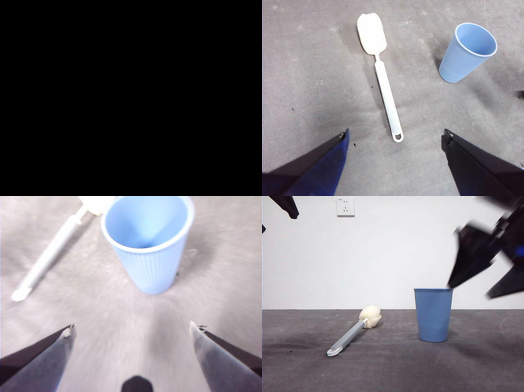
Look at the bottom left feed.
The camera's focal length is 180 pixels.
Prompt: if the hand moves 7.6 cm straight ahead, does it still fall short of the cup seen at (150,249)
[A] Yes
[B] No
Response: [B]

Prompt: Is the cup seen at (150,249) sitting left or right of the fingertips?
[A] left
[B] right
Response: [B]

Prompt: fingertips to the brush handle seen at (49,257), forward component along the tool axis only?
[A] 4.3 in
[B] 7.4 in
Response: [B]

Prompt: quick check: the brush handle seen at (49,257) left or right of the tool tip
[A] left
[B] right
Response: [A]

